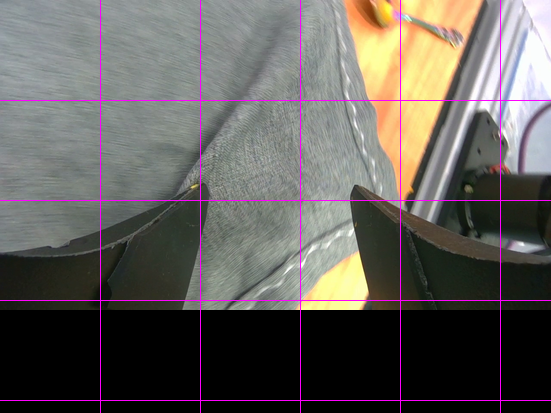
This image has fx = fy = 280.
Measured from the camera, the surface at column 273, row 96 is 18 centimeters away.
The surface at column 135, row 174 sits 14 centimeters from the camera.
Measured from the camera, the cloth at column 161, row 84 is 14 centimeters away.
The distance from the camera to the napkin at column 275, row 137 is 18 centimeters.
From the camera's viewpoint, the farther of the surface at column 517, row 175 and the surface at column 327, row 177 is the surface at column 517, row 175.
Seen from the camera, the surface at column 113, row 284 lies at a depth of 7 centimeters.
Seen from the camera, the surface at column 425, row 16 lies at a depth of 27 centimeters.
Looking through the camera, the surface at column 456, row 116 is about 29 centimeters away.
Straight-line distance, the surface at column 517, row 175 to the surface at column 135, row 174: 31 centimeters.
